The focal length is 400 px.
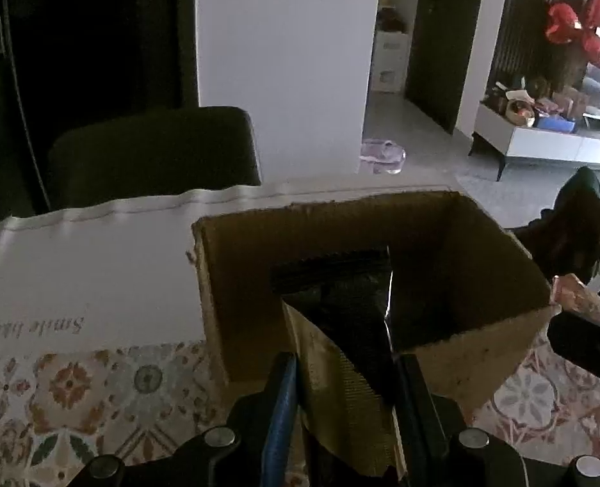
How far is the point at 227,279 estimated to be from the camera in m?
0.325

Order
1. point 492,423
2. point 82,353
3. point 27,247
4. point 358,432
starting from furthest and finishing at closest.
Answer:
point 27,247 → point 82,353 → point 492,423 → point 358,432

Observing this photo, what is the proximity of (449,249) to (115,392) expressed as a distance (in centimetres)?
35.5

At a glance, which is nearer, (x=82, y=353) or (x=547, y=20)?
(x=82, y=353)

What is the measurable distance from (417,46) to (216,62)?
2.479m

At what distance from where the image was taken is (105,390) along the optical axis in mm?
336

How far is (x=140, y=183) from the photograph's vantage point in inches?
24.02

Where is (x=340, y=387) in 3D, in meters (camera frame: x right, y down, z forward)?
(0.012, 0.044, 0.114)

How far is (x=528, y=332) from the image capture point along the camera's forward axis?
0.765ft

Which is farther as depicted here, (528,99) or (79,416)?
(528,99)

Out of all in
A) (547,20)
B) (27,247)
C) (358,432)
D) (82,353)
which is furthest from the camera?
(547,20)

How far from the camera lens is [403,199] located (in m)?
0.324

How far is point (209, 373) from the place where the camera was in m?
0.359

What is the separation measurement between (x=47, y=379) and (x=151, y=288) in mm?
166

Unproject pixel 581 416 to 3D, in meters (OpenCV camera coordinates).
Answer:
(0.287, 0.177, 0.300)

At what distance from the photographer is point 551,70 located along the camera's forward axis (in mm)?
2079

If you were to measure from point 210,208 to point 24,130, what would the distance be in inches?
48.76

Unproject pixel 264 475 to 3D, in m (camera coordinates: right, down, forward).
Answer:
(-0.008, 0.047, 0.070)

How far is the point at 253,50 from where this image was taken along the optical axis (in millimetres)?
1175

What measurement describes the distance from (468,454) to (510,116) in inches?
92.70

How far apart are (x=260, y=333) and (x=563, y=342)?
0.951 ft

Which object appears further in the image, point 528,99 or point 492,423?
point 528,99

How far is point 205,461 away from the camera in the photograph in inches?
2.74
